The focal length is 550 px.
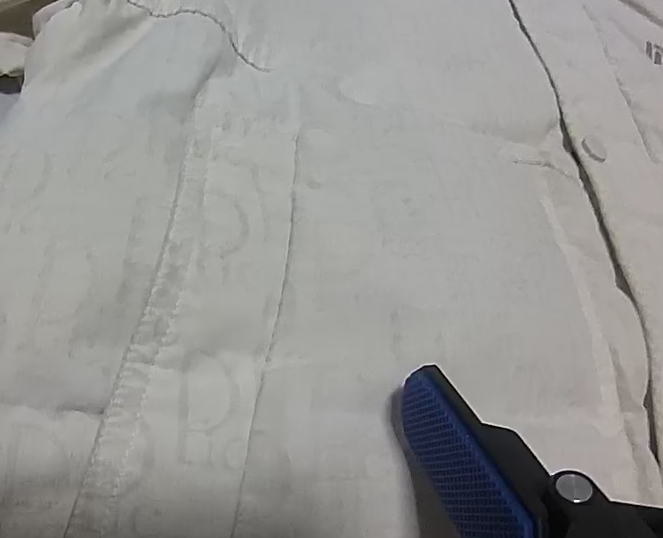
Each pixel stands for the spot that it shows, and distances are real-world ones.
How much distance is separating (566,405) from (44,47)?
21.3 centimetres

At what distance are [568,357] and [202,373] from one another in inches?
4.49

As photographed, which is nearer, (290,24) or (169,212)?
(169,212)

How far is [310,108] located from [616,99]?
0.193 m

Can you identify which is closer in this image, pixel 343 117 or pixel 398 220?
pixel 398 220

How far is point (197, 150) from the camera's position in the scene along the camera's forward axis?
157 mm

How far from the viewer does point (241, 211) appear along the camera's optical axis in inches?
5.92

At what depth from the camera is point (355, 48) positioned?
0.229 m

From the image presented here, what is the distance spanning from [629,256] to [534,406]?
0.330ft

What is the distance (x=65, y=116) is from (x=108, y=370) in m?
0.082

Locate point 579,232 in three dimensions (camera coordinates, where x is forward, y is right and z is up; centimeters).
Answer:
(20.9, 10.4, 1.2)

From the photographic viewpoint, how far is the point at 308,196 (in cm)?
16.4

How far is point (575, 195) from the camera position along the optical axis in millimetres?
222

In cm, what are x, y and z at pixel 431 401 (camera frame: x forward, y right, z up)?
(11.2, 2.2, -2.7)

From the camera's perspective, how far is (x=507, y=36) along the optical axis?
0.274 meters

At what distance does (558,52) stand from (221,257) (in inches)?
9.62

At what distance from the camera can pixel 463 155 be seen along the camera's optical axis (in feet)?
0.686

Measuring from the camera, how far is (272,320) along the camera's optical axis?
0.136 m

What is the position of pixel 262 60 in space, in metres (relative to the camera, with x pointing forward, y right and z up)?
(0.206, -0.025, 0.083)

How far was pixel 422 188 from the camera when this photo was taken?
185 mm

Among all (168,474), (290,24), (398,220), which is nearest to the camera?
(168,474)

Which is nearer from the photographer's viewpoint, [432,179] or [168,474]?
[168,474]

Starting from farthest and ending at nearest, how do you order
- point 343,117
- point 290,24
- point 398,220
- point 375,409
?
1. point 290,24
2. point 343,117
3. point 398,220
4. point 375,409
